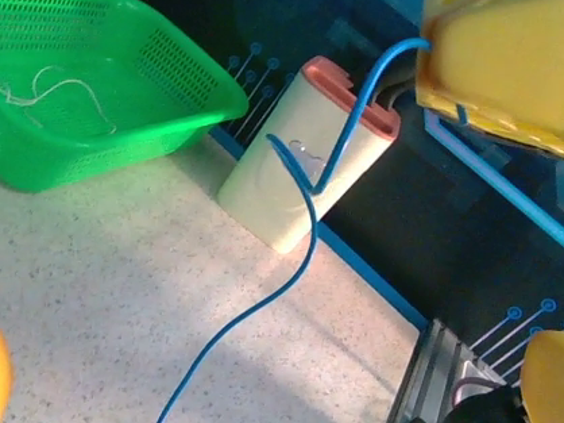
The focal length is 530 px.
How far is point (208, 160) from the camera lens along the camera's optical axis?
0.722 m

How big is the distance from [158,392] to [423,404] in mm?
327

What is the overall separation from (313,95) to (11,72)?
0.355 meters

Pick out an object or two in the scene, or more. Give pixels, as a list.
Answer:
- thin blue cable (232, 325)

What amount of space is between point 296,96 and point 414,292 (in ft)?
1.193

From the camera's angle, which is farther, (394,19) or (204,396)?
(394,19)

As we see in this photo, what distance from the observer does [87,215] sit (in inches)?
20.09

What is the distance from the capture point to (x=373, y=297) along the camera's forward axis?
28.28 inches

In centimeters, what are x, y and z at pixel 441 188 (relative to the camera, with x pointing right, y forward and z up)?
(21.6, 72.2, 3.2)

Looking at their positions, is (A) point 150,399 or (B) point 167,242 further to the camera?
(B) point 167,242

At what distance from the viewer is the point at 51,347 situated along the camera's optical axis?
1.296 feet

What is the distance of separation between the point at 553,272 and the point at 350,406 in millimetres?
339

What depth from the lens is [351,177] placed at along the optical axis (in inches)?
23.56

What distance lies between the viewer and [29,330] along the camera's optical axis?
1.289ft

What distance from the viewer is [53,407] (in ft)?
1.198

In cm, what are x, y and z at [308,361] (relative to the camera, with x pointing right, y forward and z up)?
(2.6, 55.5, -15.2)

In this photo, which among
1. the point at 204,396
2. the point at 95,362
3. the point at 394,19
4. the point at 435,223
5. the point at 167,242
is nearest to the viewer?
the point at 95,362

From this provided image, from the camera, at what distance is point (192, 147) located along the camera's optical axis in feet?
2.365
